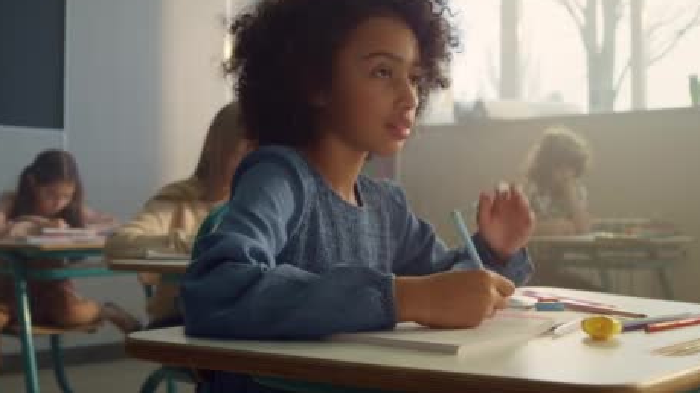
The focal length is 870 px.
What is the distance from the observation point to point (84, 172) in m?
4.36

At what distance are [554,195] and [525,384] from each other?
346 centimetres

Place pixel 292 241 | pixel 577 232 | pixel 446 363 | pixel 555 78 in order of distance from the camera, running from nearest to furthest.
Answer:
1. pixel 446 363
2. pixel 292 241
3. pixel 577 232
4. pixel 555 78

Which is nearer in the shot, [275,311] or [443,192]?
[275,311]

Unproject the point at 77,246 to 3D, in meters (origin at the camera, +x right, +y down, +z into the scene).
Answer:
(-0.88, 0.16, 2.82)

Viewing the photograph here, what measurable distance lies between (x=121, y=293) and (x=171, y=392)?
162cm

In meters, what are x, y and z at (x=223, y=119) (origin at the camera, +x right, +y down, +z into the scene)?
(-0.38, -0.23, 2.60)

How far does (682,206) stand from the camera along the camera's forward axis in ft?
12.9

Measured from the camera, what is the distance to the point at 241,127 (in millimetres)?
1286

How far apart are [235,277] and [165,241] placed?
5.41 ft

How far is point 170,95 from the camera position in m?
4.72

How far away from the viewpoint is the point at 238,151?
2.62 m

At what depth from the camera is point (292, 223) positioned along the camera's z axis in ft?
3.41

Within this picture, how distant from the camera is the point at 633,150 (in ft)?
13.5

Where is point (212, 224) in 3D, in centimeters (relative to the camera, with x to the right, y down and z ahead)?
(-25, 5, 156)

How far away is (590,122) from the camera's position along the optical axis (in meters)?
4.25

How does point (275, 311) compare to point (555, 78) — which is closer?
point (275, 311)

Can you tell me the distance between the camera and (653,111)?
4.05 meters

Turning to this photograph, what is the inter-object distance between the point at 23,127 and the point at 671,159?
304 centimetres

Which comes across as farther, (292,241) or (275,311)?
(292,241)

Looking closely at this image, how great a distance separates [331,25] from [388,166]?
414 cm

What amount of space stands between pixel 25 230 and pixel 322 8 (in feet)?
7.68

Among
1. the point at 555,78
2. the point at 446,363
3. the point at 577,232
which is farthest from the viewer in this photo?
the point at 555,78
